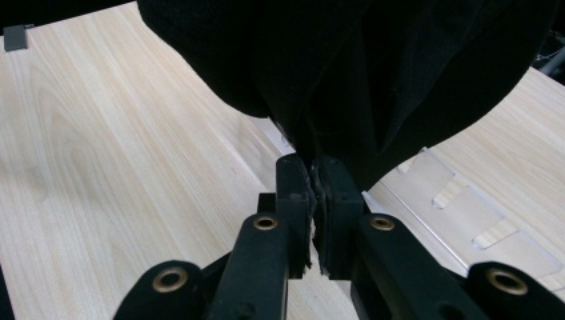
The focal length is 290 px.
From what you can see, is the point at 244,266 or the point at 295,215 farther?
the point at 295,215

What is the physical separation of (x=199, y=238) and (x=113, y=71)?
0.722 feet

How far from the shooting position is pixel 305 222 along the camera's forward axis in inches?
3.24

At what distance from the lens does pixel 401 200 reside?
262 millimetres

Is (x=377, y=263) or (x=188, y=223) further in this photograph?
(x=188, y=223)

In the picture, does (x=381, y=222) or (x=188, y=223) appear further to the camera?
(x=188, y=223)

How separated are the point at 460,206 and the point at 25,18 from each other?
51.7 cm

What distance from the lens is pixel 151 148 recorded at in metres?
0.271

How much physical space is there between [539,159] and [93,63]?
50.0cm

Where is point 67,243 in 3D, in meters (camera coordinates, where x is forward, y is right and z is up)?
(0.219, -0.164, -0.064)

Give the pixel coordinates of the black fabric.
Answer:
(347, 66)

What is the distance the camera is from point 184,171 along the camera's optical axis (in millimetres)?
261

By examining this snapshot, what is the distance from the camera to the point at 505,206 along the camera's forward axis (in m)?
0.273

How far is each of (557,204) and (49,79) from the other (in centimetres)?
53.0

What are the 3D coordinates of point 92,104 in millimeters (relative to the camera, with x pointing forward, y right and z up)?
(292, -192, 56)

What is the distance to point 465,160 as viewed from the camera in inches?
11.76

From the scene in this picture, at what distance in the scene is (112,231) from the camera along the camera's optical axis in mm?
227

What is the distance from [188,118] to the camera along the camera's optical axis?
295mm
